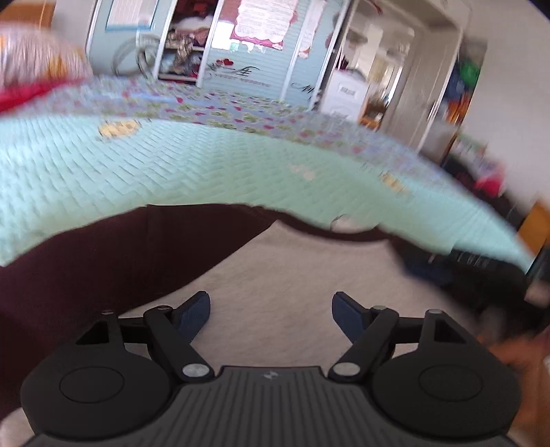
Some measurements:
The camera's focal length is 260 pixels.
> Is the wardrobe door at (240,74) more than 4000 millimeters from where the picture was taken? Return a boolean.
false
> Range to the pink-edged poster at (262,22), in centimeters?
about 147.2 centimeters
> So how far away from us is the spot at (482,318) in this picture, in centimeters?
about 20.3 centimeters
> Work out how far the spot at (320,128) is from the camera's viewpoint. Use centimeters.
about 80.2 centimeters
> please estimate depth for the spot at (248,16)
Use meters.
about 1.423 meters
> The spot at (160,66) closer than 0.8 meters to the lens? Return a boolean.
false
